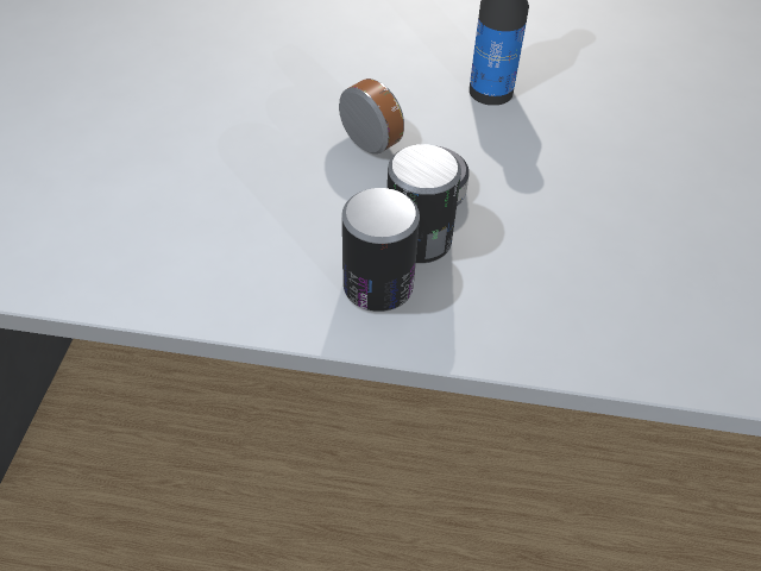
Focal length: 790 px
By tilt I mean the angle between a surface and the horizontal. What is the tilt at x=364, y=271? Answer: 90°
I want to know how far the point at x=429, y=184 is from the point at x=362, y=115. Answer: 7.8 inches
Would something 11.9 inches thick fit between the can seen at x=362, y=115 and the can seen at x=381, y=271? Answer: No
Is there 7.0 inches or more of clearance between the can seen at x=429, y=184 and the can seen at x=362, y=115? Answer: No
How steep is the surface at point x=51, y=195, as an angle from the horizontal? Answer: 0°
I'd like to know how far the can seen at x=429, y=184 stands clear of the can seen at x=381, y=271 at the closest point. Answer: 0.2 inches
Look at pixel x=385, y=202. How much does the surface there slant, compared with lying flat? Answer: 0°
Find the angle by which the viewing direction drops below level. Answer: 50°
